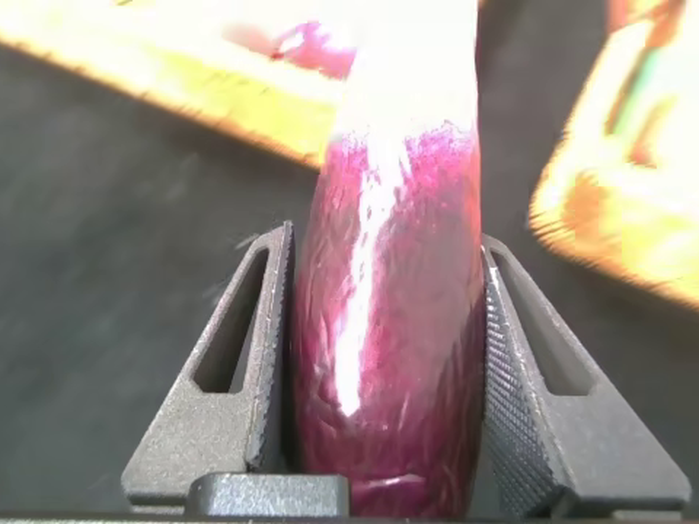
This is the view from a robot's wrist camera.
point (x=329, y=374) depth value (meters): 0.091
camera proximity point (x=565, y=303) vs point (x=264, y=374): point (x=264, y=374)
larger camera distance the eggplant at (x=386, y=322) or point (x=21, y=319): point (x=21, y=319)
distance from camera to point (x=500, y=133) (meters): 0.292
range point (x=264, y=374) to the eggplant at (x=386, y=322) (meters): 0.025
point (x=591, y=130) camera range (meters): 0.204
